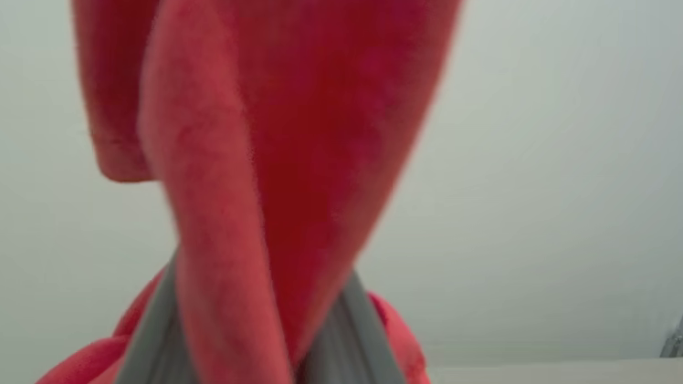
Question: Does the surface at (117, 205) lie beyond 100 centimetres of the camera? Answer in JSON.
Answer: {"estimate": false}

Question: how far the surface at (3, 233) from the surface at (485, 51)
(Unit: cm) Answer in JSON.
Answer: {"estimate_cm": 75.0}

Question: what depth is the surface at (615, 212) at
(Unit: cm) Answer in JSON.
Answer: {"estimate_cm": 93.8}

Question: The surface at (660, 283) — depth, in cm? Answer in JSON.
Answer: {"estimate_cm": 106.2}

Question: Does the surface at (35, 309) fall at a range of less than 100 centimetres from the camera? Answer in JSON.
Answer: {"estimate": true}

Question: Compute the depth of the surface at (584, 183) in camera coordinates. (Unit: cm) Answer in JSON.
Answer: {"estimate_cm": 88.6}

